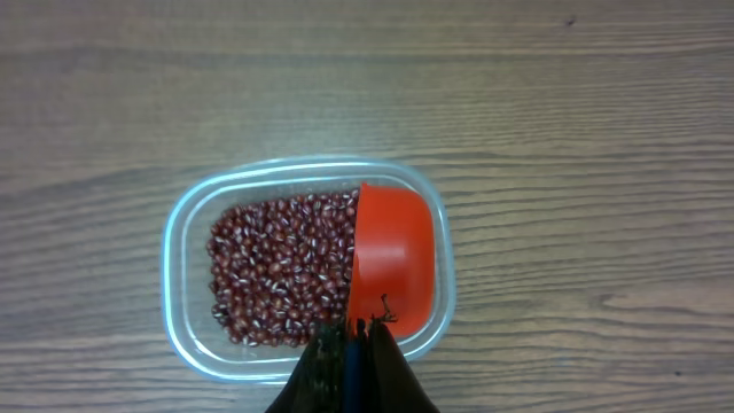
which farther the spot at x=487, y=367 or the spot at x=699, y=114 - The spot at x=699, y=114
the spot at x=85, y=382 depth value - 25.2 cm
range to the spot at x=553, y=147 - 30.2 cm
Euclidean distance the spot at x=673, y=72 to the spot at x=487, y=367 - 29.7 cm
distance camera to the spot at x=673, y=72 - 32.0 cm
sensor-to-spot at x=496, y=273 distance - 28.3 cm
